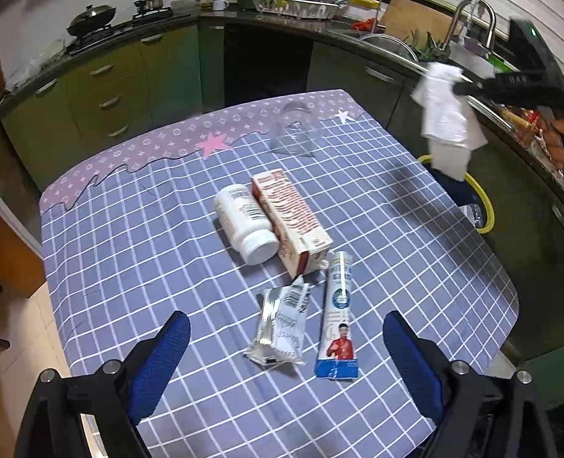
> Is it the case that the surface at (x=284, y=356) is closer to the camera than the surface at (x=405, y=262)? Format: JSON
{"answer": true}
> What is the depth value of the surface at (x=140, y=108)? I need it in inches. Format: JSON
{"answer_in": 50.6}
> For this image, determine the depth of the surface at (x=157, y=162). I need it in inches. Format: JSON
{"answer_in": 13.5}
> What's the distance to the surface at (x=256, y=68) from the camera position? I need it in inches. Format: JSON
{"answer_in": 43.9}
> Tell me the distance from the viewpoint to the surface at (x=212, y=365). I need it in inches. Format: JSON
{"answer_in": 8.2}
